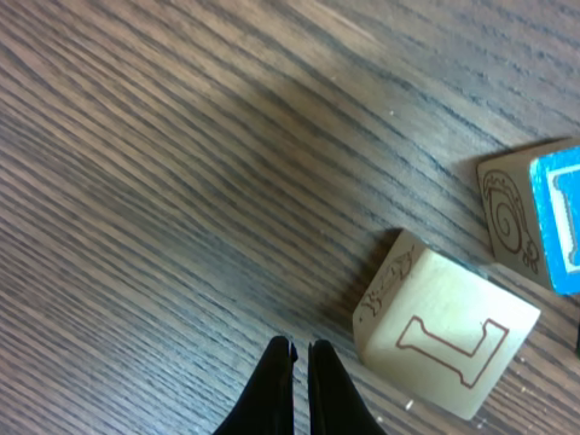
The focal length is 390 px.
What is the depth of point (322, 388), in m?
0.07
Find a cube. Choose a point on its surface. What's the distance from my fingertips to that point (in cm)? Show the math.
Where the fingertips would meet: pixel (309, 359), depth ≈ 9.5 cm
Cube: pixel (441, 325), depth ≈ 8.5 cm
Ahead = object depth - fingertip depth = 8.5 - 9.5 = -1.0 cm
Right of the fingertips ≈ 2.9 cm
Down from the fingertips ≈ -1.1 cm
Total distance = sqrt(ahead^2 + right^2 + down^2) = sqrt((-1.0)^2 + 2.9^2 + (-1.1)^2) = 3.3 cm
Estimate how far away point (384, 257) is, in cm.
11.5
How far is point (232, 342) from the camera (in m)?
0.12
